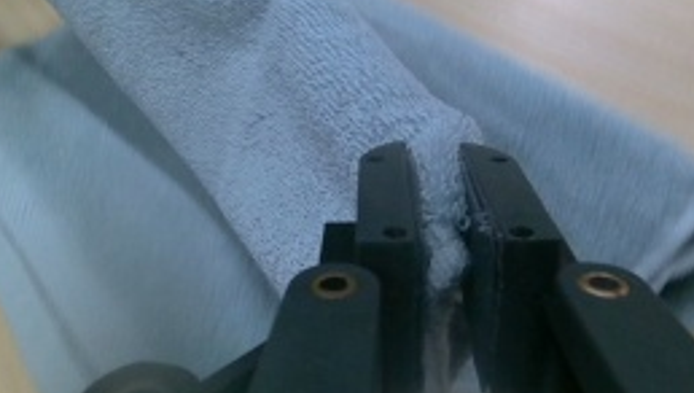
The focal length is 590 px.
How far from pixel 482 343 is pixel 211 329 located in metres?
0.14

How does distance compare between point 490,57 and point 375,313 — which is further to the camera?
point 490,57

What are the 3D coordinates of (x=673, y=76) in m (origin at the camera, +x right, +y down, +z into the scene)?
(0.139, -0.051, 0.236)

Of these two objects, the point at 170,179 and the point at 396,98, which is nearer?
the point at 396,98

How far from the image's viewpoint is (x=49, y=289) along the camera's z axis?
0.24 meters

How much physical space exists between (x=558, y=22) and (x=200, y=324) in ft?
0.68

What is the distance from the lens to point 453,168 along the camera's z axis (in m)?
0.12

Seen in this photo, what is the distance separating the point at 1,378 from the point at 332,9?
0.596 feet

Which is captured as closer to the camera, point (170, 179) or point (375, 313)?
point (375, 313)

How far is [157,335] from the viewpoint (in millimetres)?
213

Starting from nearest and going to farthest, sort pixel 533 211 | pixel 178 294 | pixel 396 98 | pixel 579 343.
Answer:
pixel 579 343, pixel 533 211, pixel 396 98, pixel 178 294

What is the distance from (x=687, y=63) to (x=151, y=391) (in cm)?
25.6

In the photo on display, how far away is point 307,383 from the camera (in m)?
0.06

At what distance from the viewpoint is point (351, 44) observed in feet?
0.54

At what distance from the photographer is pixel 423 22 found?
0.887ft

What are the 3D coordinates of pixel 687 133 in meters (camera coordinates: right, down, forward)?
(0.132, -0.024, 0.218)

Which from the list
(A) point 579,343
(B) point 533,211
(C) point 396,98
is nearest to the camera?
(A) point 579,343

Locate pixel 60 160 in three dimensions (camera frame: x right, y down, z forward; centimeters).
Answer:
(-13.6, -1.8, 28.5)

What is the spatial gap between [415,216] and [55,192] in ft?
0.77

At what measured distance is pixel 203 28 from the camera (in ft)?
0.62

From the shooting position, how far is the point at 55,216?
0.856ft

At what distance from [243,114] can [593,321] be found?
13.3 centimetres

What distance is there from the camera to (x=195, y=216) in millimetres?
241
